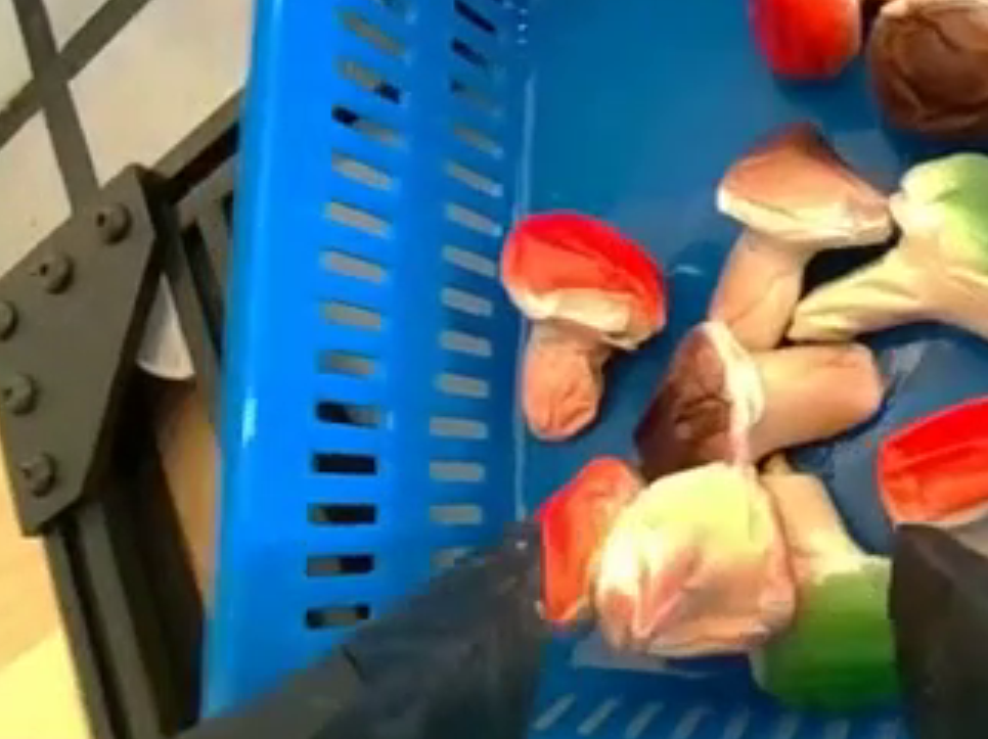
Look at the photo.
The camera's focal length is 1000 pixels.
**Question:** From fingertips to the blue basket located at (507,68), what's the distance? Use inches. No need to be exact.
**Answer:** Around 4 inches to the blue basket located at (507,68).

